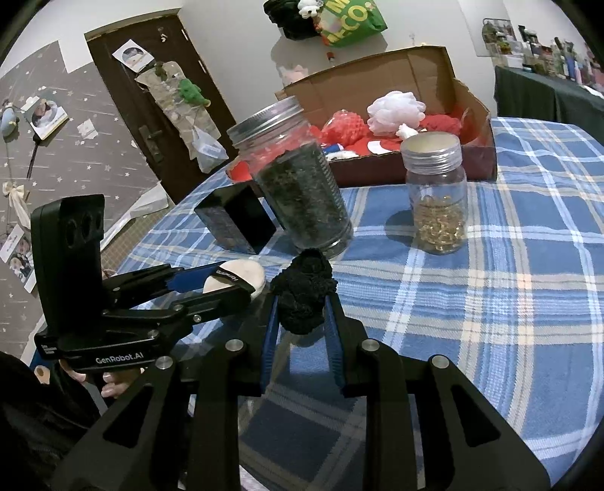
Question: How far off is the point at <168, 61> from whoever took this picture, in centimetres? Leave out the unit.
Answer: 108.9

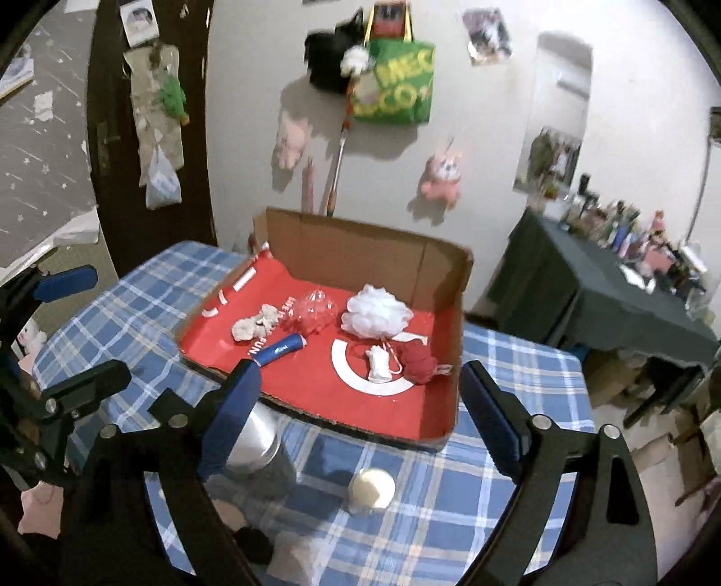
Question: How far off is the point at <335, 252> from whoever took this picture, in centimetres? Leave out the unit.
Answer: 47.5

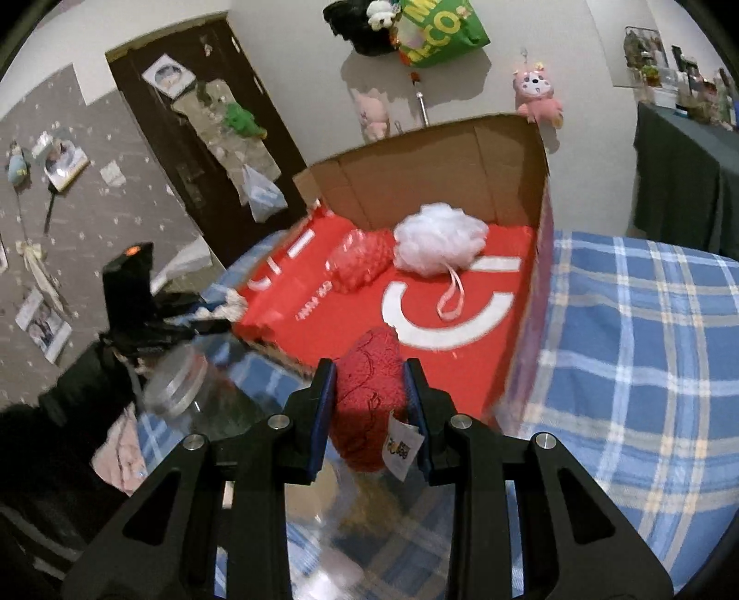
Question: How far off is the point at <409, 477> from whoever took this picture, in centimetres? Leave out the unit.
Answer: 16.3

